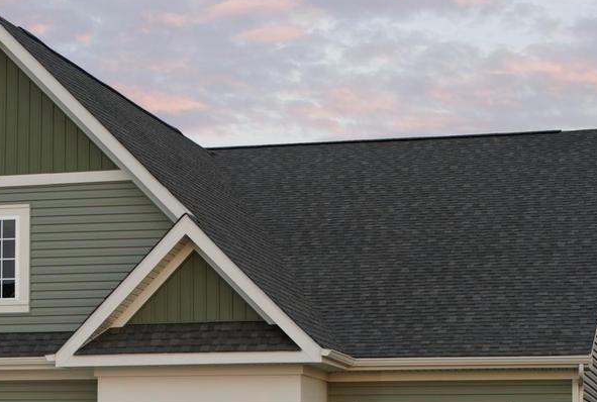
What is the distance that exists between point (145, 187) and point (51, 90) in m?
1.99

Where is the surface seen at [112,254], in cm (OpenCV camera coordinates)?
(-258, 73, 2147)

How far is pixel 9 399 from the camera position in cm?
2116

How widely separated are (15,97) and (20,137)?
0.58 m

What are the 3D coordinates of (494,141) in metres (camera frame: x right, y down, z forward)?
(3.31, -0.99, 26.85)

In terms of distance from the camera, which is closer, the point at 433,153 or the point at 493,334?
the point at 493,334

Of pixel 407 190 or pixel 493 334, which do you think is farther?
pixel 407 190

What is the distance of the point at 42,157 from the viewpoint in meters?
21.8

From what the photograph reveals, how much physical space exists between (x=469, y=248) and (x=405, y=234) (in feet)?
3.88

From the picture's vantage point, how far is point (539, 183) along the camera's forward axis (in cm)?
2494

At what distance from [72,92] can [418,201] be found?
20.7 feet

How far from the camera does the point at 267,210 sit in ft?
82.9

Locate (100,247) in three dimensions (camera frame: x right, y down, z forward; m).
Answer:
(-2.76, 0.65, 21.53)

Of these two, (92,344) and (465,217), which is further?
(465,217)

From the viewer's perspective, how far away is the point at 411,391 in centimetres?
2093

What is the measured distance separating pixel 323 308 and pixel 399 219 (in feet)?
9.68

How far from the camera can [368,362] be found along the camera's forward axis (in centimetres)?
2064

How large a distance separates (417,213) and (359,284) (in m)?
2.34

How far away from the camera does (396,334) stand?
831 inches

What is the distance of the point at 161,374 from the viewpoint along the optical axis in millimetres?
19894

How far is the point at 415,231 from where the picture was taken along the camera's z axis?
2394 centimetres
